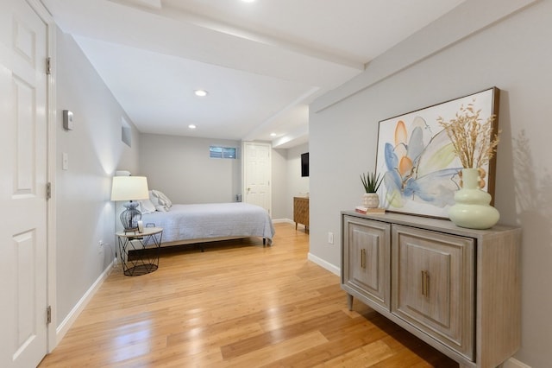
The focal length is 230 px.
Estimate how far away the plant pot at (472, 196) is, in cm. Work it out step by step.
Endpoints: (473, 168), (473, 229)
Real span ≈ 32.9 cm
Span in pixels = 229 - 168 = 61 px
Depth = focal length × real span / span in pixels = 230 × 32.9 / 61 = 124.0 cm
